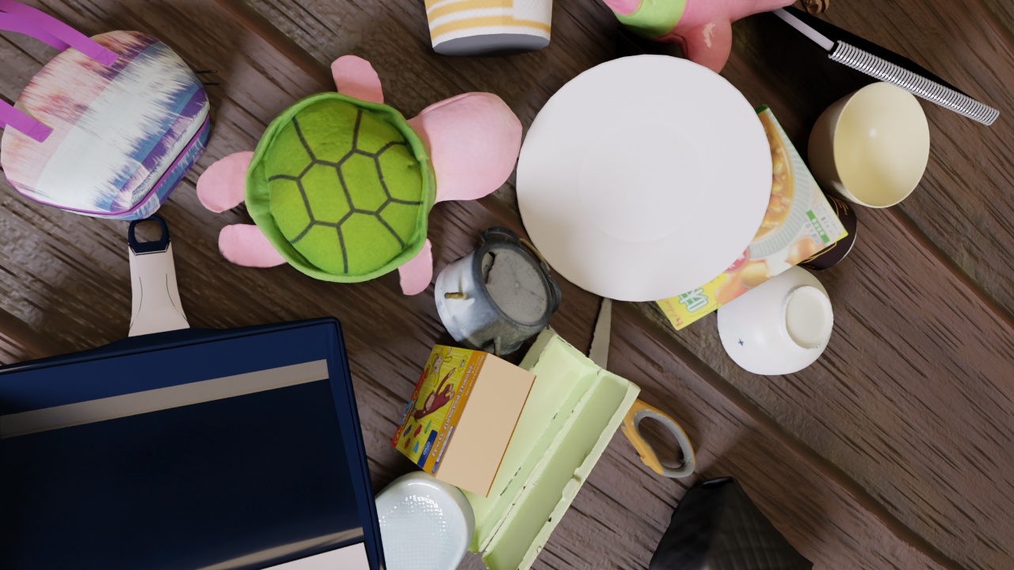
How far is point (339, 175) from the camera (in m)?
0.499
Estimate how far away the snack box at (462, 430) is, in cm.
54.2
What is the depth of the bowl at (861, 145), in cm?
72.3
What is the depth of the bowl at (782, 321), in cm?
69.6
